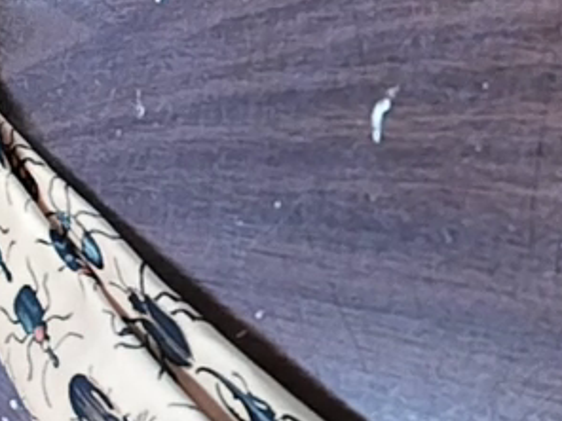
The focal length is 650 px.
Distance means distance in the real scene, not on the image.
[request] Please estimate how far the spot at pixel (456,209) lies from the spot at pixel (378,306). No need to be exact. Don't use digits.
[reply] Two centimetres
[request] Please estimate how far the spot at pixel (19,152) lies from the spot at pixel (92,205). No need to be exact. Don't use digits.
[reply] Four centimetres
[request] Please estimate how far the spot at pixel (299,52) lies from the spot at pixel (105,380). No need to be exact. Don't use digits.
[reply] Eight centimetres
